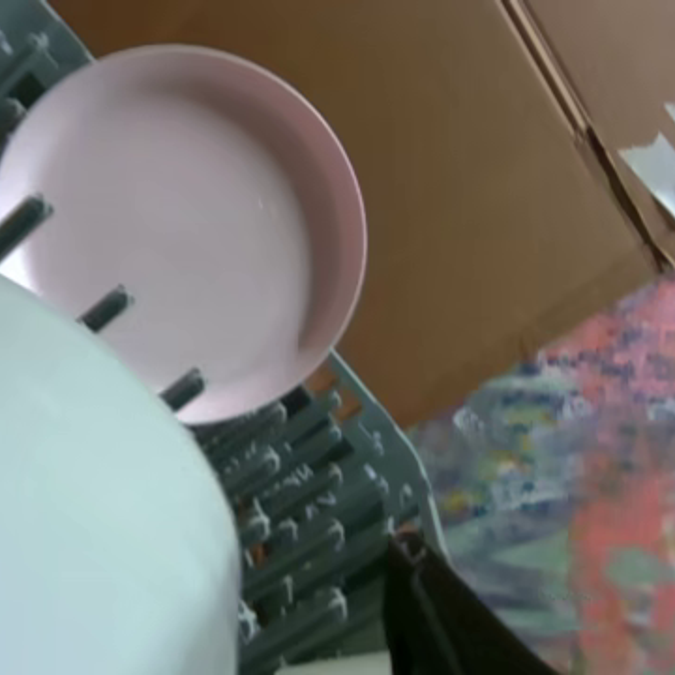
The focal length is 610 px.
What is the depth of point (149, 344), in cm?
30.4
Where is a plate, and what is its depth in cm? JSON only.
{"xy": [182, 160], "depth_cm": 29.2}
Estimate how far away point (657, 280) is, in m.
0.787
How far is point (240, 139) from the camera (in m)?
0.292
